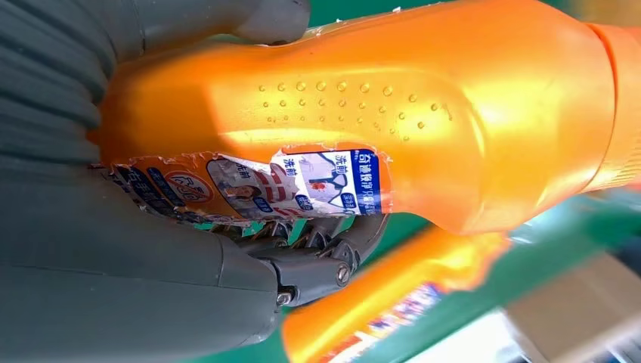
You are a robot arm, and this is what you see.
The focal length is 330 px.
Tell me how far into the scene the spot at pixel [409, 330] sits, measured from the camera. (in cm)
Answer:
The camera is 52.3 cm from the spot at pixel [409, 330].
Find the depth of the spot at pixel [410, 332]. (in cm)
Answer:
That's 52.7 cm.
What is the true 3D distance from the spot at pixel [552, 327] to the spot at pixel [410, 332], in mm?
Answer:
Just about 263 mm.
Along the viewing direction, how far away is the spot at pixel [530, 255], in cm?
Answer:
48.2 cm or so.
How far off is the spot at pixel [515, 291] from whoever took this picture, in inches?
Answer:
About 21.7 in from the camera.
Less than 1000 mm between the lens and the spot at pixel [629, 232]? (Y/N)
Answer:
Y
